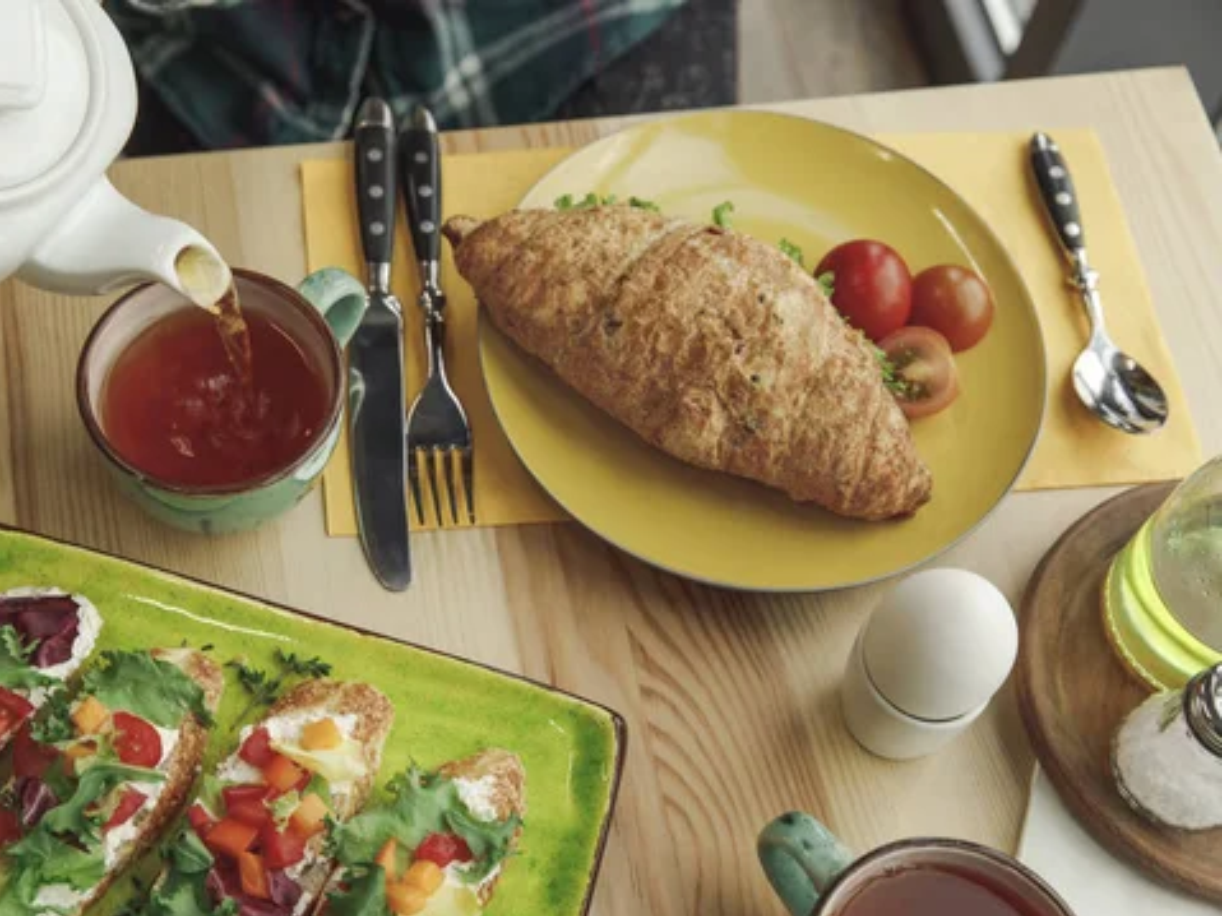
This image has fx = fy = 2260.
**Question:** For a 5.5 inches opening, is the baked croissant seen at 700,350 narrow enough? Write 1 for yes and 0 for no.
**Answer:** 1

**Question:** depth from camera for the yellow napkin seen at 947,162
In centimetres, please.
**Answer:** Somewhere near 104.4 centimetres.

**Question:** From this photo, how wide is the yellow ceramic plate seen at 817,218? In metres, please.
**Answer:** Around 0.230 metres across.

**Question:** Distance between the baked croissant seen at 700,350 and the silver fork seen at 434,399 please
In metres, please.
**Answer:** Approximately 0.117 metres.

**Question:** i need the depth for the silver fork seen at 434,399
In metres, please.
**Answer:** Roughly 0.972 metres.

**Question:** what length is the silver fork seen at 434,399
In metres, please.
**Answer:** It measures roughly 0.180 metres.

